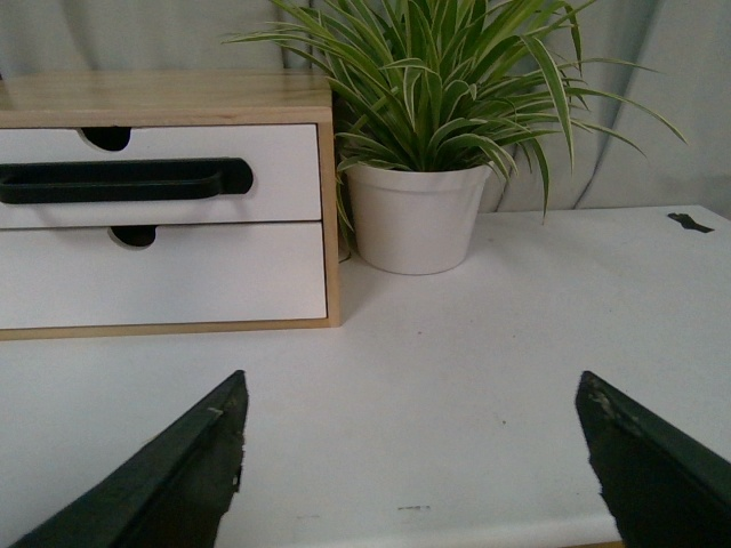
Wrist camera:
> Does the camera see the spot at (2,461) from a shorter distance than the spot at (620,321)?
Yes.
> What distance is the spot at (604,405) from the camera at in mm? Answer in a sentence.
In this image, the depth of the spot at (604,405) is roughly 89 millimeters.
> Between the spot at (620,321) and the spot at (339,94), what's the distance in mm? Answer in a sentence.
distance from the spot at (620,321) to the spot at (339,94) is roughly 378 millimeters
> Is the spot at (283,112) nearer than 170 millimeters to the camera or not?
No.
> Tell me which of the spot at (339,94) and the spot at (167,396) is more distant from the lens. Answer in a sentence.
Seen from the camera, of the spot at (339,94) and the spot at (167,396) the further one is the spot at (339,94).
> Need depth of the spot at (86,218) from the camera. Give it in mm. Answer in a sentence.
From the viewpoint of this photo, the spot at (86,218) is 375 millimeters away.
